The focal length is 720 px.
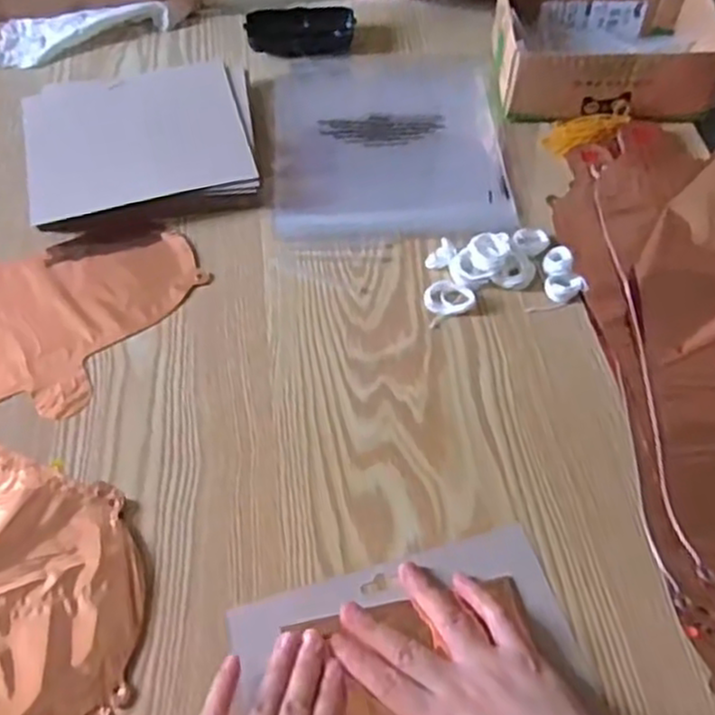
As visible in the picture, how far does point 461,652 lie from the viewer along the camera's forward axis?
16.43 inches

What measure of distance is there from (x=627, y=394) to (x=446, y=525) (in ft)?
0.543

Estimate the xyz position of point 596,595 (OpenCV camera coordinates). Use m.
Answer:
(0.143, 0.144, 0.455)

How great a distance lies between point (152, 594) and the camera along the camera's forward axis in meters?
0.442

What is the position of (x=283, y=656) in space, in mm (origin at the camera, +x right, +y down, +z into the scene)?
(-44, 172, 417)

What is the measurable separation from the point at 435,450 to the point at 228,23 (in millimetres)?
540

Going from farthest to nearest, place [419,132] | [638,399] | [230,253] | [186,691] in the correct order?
[419,132] → [230,253] → [638,399] → [186,691]

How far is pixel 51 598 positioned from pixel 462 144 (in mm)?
500

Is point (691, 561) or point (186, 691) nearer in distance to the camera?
point (186, 691)

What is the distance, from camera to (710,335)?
0.547 m

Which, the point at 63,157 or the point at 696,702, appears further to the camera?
the point at 63,157

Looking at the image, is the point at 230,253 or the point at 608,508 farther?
the point at 230,253

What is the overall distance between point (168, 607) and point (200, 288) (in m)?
0.246

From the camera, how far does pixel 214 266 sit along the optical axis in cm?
58.0

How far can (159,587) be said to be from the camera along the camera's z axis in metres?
0.444

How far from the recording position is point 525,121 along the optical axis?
27.18 inches

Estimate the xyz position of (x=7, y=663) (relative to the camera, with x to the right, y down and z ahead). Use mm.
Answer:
(-208, 182, 416)

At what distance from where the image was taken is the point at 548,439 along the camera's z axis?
510mm

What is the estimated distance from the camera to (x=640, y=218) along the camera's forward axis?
0.604m

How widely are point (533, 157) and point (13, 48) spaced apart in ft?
1.794

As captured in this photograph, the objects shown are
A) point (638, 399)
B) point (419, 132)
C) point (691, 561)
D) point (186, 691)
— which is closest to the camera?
point (186, 691)

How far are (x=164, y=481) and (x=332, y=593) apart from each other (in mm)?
136

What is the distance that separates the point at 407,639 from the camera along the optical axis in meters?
0.419
